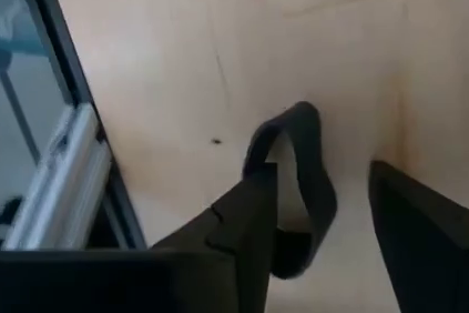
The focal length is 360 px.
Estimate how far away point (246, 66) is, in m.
0.116
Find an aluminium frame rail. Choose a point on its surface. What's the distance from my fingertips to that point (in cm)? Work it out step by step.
Where the fingertips would meet: at (322, 176), depth ~ 10.9 cm
Aluminium frame rail: at (63, 180), depth ~ 14.5 cm
Ahead = object depth - fingertip depth = 14.5 - 10.9 = 3.6 cm
Right of the fingertips ~ -10.2 cm
Down from the fingertips ~ 0.8 cm
Straight-line distance = sqrt(ahead**2 + right**2 + down**2) = sqrt(3.6**2 + (-10.2)**2 + 0.8**2) = 10.8 cm
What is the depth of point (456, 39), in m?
0.088
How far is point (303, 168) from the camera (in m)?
0.108
